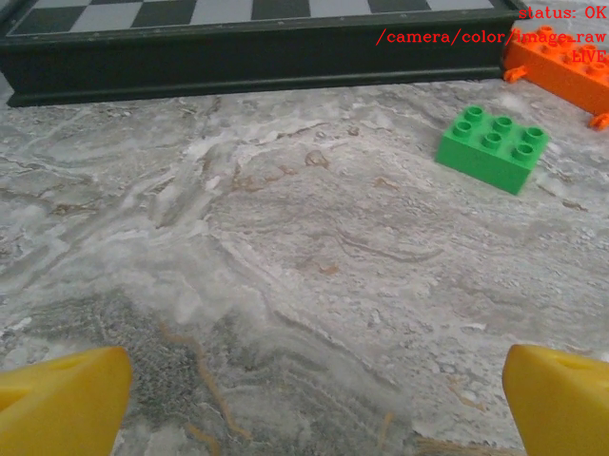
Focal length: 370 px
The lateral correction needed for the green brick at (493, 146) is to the right.
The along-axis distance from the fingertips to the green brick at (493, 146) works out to 124mm.
